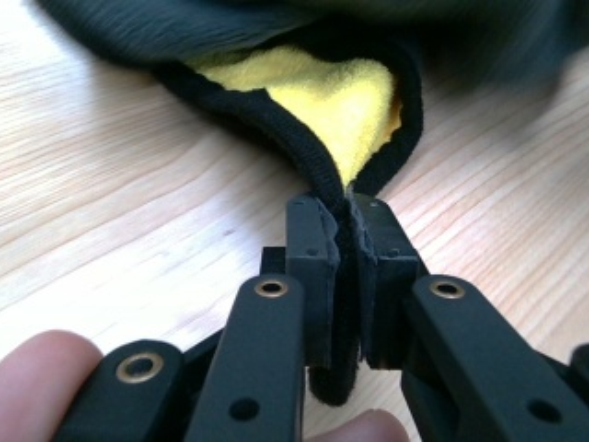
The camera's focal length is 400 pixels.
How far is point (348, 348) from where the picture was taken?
Point (348, 348) sits about 0.092m away.

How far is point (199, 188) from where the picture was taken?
Point (199, 188) sits about 0.133m away.

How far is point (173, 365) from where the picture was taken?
Point (173, 365) sits about 0.060m away.

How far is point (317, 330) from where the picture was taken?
Point (317, 330) sits about 0.080m away.

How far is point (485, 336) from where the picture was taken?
Point (485, 336) sits about 0.060m away.

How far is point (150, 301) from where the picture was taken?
Point (150, 301) sits about 0.114m away.

